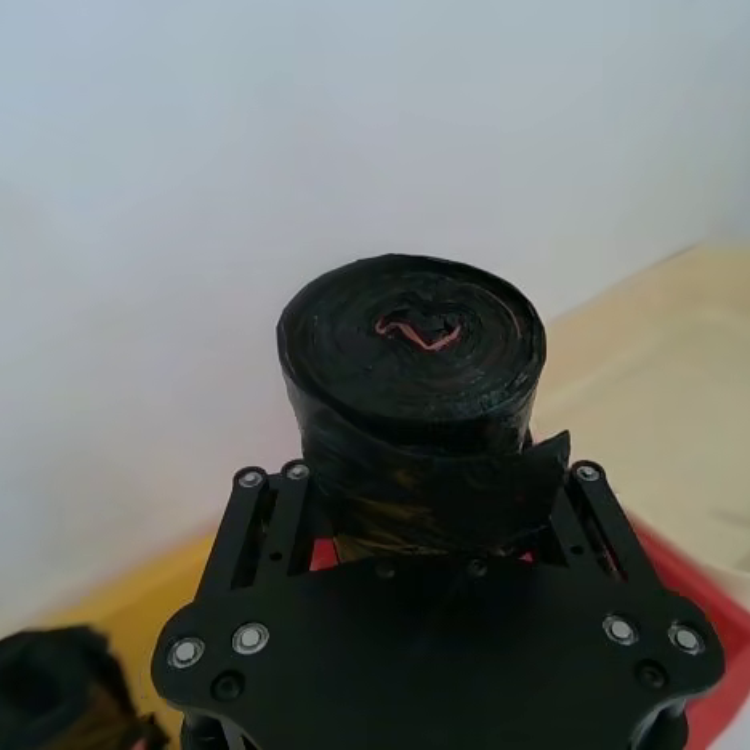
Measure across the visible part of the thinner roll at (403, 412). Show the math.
True span ≈ 5.2 cm
Edges: (302, 436), (535, 383)
Apparent span = √((535 - 302)² + (436 - 383)²) = 239 px
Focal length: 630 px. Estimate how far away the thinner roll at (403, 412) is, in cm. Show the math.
Distance = focal length · true span / apparent span = 630 · 5.2 / 239 = 13.7 cm
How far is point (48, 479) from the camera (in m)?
0.295
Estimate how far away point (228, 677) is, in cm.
10.3
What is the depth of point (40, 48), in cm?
22.6
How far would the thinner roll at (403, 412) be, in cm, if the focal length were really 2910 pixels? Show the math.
Distance = focal length · true span / apparent span = 2910 · 5.2 / 239 = 63.3 cm
